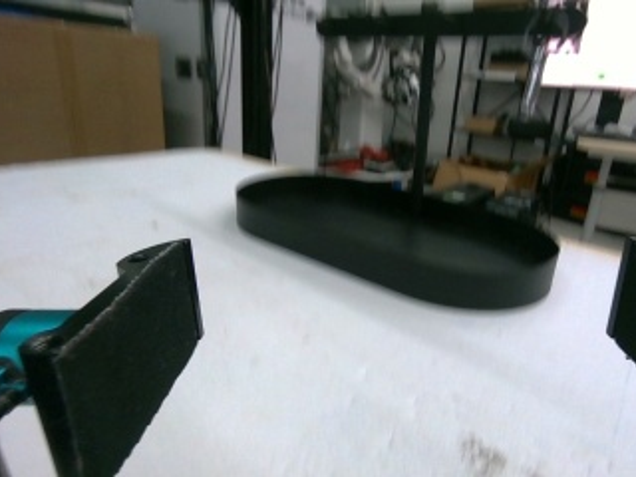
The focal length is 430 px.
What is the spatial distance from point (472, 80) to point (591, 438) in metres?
3.420

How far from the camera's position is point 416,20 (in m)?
0.356

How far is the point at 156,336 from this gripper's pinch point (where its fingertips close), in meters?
0.059

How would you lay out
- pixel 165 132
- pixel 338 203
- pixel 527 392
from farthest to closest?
pixel 165 132
pixel 338 203
pixel 527 392

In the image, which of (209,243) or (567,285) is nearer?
(567,285)

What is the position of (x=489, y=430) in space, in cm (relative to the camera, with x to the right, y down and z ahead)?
(7.4, 8.3, 18.0)

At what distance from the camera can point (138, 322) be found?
0.072 m

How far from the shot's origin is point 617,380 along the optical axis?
0.209 m

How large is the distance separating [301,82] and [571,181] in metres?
1.776

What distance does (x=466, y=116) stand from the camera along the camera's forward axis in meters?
3.264

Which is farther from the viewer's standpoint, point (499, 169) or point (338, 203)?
point (499, 169)

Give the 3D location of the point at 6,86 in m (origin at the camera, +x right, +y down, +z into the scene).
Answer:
(-1.130, -0.557, 1.679)

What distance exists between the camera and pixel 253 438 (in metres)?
0.176

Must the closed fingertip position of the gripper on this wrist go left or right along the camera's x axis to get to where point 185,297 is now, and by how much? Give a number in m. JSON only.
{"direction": "left", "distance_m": 0.045}

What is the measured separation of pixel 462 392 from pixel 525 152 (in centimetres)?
313.9

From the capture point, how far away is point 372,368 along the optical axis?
21.8 cm

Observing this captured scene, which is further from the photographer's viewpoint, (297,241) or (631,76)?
(631,76)

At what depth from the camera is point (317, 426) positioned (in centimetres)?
18.3

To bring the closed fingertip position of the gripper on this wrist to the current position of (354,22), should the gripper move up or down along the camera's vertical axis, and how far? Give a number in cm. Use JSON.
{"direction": "up", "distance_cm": 20.8}

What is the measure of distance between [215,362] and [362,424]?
82mm

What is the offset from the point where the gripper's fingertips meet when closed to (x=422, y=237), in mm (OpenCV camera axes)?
(79, -7, 286)

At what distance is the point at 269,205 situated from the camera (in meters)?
0.461

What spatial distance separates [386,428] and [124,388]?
0.140 meters

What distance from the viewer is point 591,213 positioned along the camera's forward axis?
5.250 ft

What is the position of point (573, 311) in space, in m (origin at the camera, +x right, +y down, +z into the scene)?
(0.173, 0.049, 0.276)

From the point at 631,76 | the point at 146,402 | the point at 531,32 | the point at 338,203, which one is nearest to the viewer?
the point at 146,402

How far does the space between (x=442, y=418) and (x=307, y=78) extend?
262.5 centimetres
